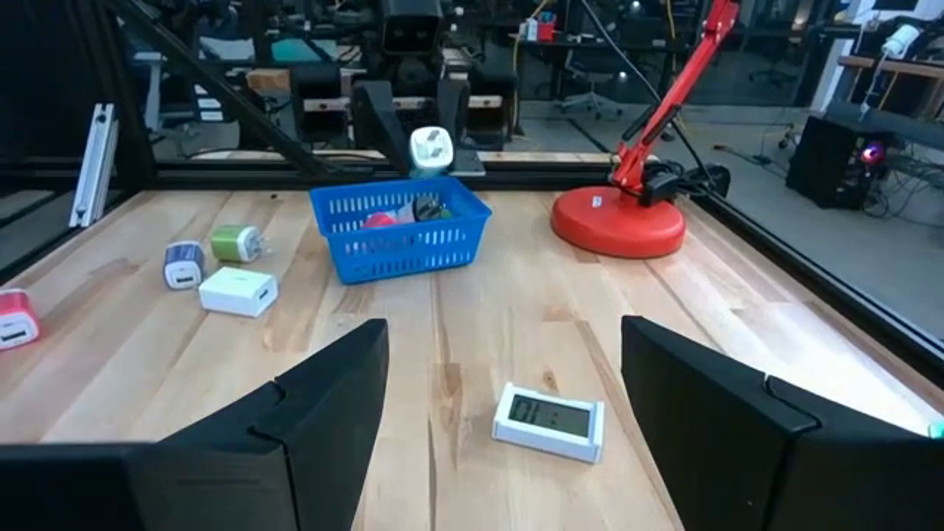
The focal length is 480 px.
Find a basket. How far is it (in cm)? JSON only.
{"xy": [424, 245], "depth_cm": 42.9}
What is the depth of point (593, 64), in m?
4.363
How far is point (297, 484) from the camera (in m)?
0.061
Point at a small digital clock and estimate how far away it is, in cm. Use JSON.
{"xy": [546, 422], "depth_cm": 28.1}
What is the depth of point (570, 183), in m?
0.665
